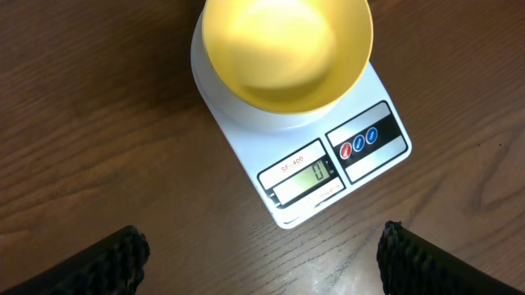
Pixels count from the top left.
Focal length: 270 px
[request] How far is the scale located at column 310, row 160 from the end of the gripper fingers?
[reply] 15.7 centimeters
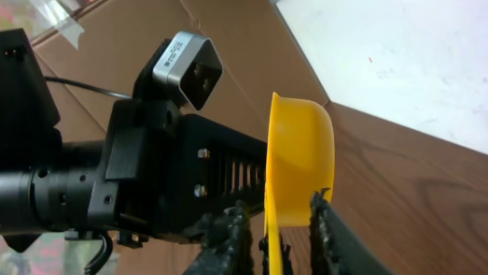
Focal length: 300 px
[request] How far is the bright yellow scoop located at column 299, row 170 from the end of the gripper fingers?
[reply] 4.0 centimeters
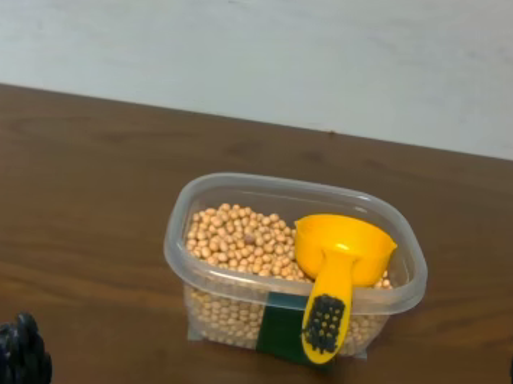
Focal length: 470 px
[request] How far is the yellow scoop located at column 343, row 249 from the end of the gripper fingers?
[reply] 20.6 centimeters
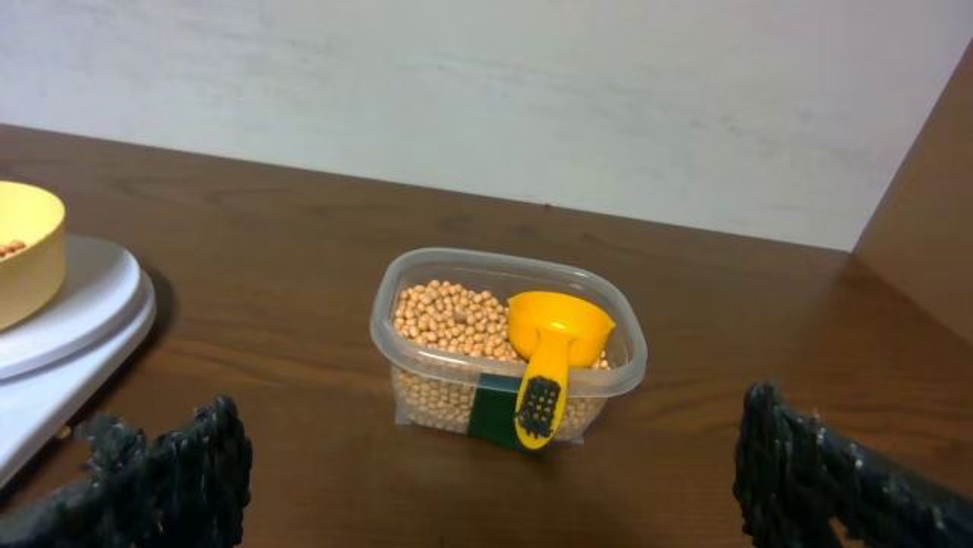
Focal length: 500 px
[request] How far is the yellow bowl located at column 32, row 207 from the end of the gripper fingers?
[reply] 35.2 centimeters
